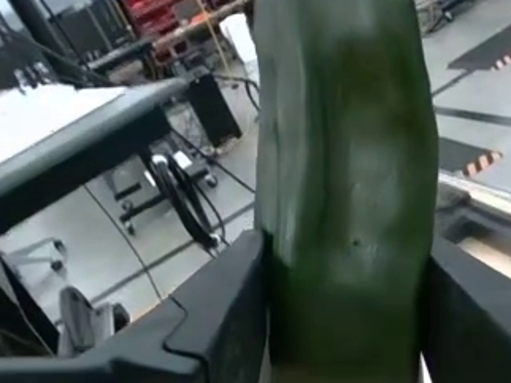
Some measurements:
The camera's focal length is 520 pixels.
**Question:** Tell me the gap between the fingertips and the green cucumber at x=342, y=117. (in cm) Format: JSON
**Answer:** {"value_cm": 3.4}

